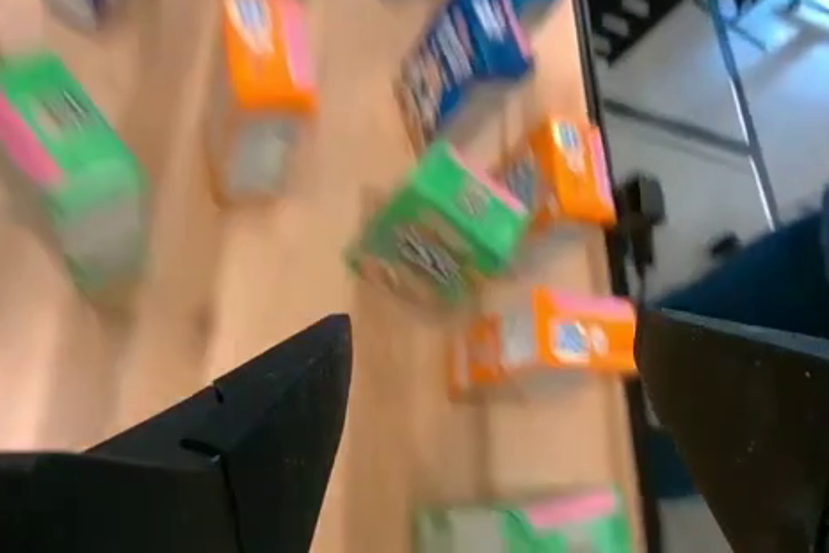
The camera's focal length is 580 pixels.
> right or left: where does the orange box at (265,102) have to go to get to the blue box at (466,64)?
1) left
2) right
2
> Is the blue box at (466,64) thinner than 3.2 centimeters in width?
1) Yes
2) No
2
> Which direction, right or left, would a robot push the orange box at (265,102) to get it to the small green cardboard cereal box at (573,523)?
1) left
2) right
2
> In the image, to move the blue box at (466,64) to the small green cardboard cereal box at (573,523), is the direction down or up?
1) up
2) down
2
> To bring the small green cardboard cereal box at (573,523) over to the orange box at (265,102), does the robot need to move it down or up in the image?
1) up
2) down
1
